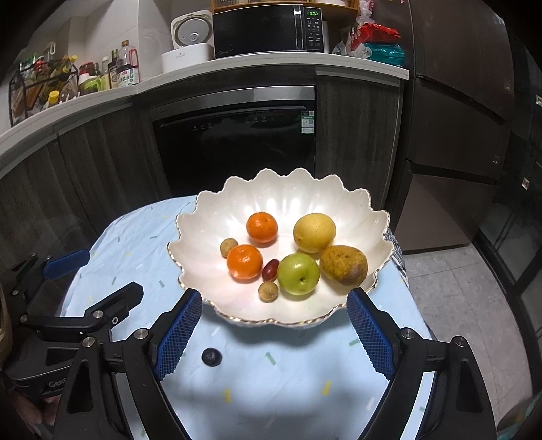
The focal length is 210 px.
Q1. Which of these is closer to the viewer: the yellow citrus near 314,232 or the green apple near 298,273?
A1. the green apple

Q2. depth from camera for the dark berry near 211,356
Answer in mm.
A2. 183mm

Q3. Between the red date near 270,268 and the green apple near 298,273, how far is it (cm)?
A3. 4.8cm

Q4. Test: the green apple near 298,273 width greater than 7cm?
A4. no

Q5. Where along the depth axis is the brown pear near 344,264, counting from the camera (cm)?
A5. 21.6cm

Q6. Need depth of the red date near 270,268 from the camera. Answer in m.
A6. 0.254m

